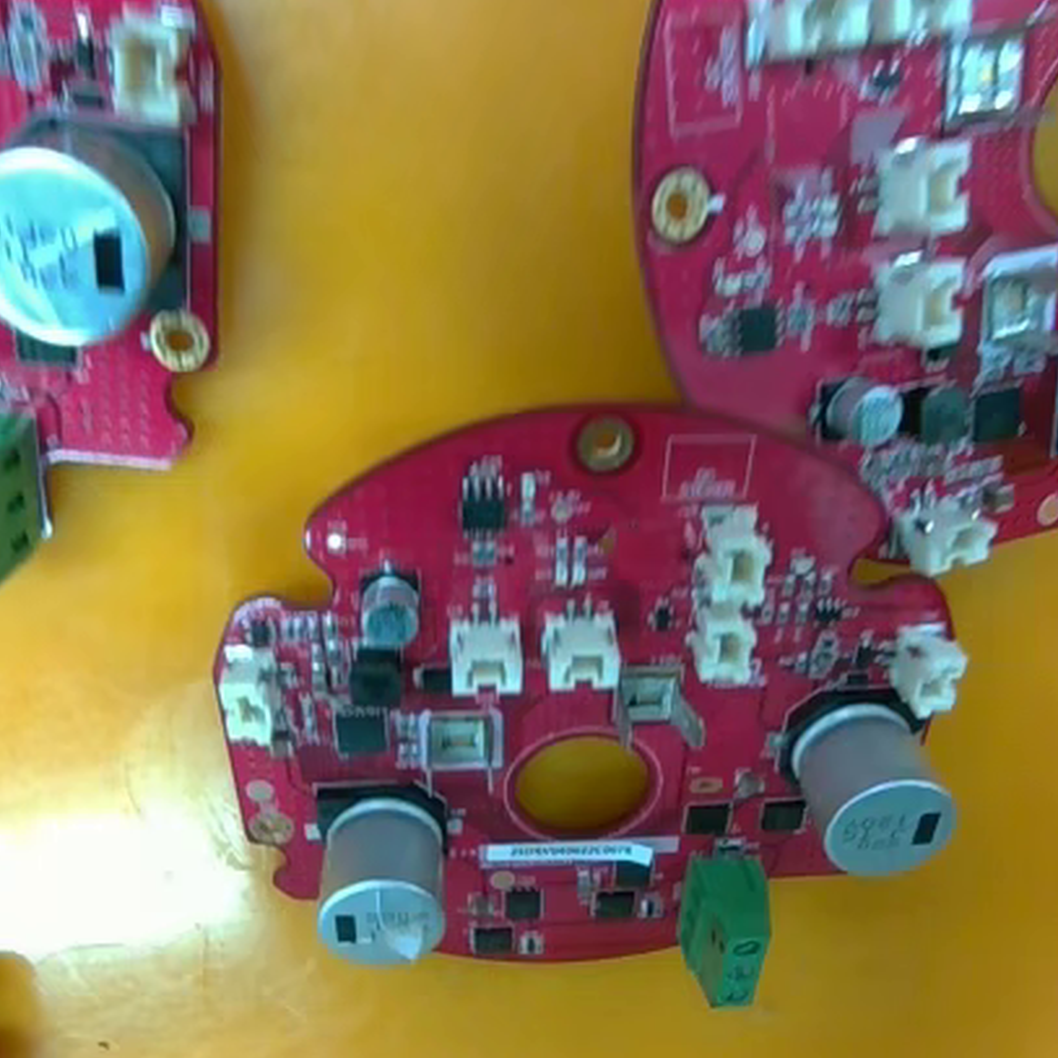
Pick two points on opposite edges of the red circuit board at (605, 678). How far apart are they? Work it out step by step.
Real size ≈ 9.2 cm
Edges: (229, 748), (947, 615)
Size in the image = √((947 − 229)² + (748 − 615)²) = 730 px
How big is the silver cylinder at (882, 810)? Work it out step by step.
Real size ≈ 2.1 cm
Edges: (833, 712), (911, 868)
Size in the image = √((911 − 833)² + (868 − 712)²) = 174 px
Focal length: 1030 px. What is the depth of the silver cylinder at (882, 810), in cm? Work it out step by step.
Depth = focal length × real size / size in the image = 1030 × 2.1 / 174 = 12.4 cm
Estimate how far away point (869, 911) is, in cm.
16.4
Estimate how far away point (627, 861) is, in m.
0.148
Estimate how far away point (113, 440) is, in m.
0.114
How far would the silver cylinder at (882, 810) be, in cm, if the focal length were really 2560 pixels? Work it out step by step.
Depth = focal length × real size / size in the image = 2560 × 2.1 / 174 = 30.9 cm
